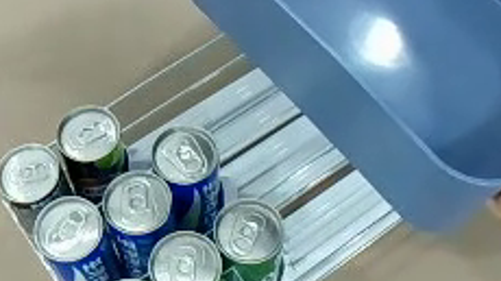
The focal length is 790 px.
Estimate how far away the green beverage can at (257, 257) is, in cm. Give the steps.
Physical size: about 4.2 cm
Endpoints: (223, 257), (282, 257)
Size in the image = 282 - 223 = 59 px
Distance from the camera = focal length * physical size / size in the image = 790 * 4.2 / 59 = 56.2 cm
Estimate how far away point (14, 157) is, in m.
0.608
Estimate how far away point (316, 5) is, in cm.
53.5
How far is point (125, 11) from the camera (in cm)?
81.6
